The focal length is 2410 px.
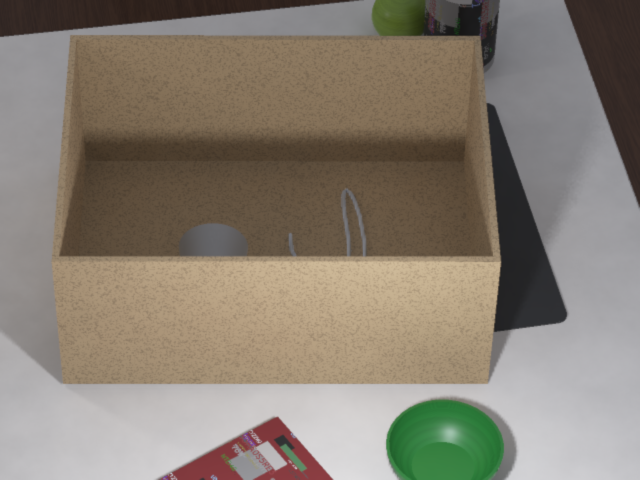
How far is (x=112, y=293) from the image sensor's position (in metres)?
2.171

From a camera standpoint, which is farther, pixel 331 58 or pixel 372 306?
pixel 331 58

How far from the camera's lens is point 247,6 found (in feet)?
11.930

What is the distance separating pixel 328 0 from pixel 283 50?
1307 mm

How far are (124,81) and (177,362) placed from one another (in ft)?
1.019

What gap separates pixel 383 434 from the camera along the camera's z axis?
2232 millimetres

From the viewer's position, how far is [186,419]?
88.19 inches

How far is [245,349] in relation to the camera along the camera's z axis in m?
2.231

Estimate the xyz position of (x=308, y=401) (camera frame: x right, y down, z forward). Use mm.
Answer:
(-11, 151, 2257)

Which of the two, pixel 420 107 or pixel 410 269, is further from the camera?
pixel 420 107

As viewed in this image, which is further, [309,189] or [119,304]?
[309,189]

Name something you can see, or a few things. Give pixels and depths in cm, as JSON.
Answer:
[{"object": "bowl", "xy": [444, 442], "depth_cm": 222.2}]

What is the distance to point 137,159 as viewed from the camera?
2462 mm

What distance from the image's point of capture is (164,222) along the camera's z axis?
2405 mm

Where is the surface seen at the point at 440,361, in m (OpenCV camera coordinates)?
(0.112, 0.113, 2.248)

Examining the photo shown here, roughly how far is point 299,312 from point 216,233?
0.155 metres

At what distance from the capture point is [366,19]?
2.626m

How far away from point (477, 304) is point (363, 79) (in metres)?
0.309
